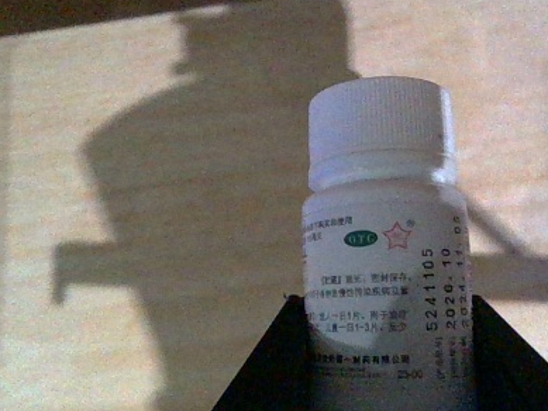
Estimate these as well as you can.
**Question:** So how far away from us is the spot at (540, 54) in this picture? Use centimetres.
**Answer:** 19.2

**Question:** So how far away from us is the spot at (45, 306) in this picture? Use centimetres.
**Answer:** 20.9

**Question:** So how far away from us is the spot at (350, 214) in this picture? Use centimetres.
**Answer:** 8.9

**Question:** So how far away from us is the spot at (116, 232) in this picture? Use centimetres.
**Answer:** 21.0

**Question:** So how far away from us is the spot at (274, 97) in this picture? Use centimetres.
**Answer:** 20.9

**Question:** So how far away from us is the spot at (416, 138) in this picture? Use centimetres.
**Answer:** 9.1

